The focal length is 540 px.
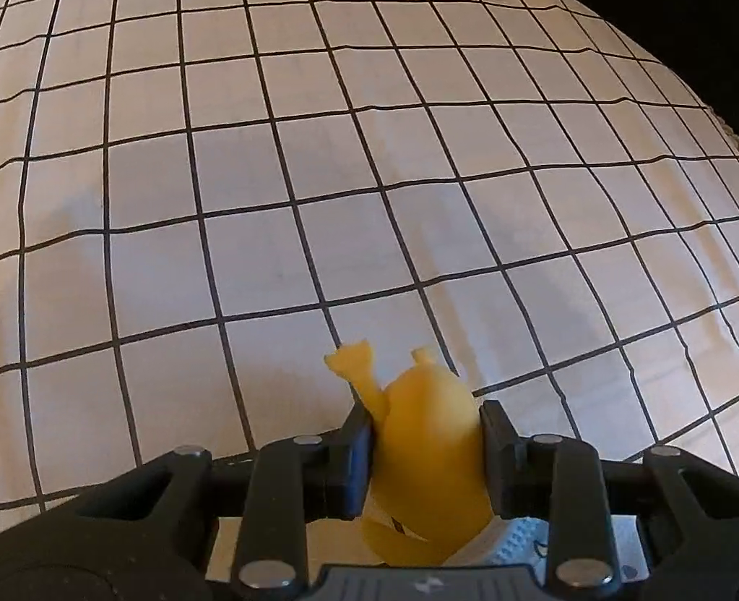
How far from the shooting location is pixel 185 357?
0.587 feet

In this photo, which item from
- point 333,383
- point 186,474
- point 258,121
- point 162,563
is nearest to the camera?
point 162,563

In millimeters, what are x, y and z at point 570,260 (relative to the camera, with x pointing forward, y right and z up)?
(230, 89, 18)

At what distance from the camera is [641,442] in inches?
7.69

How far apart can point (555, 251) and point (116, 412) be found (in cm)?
19.0

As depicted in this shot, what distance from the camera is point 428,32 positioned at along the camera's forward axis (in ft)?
0.937

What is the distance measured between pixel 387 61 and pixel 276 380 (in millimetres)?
179

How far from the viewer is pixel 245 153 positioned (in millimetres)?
222

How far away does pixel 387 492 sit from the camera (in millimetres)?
133

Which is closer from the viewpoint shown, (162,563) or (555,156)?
(162,563)

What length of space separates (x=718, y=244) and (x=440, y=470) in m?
0.233

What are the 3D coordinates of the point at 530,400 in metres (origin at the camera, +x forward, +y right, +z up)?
(0.195, 0.060, -0.038)

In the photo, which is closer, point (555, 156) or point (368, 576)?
point (368, 576)

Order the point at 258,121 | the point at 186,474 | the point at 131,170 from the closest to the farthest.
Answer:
1. the point at 186,474
2. the point at 131,170
3. the point at 258,121

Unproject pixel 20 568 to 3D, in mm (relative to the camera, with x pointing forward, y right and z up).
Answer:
(56, -49, -36)

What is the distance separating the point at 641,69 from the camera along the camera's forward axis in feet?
1.066

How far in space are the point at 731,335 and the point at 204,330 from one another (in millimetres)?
245

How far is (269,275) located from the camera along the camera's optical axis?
0.652 ft

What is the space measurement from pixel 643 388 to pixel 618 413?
0.062 feet

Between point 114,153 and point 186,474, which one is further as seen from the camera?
point 114,153

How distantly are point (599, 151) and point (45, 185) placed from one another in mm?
275

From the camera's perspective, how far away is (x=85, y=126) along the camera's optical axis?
0.213 meters

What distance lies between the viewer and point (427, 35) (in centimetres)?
28.4
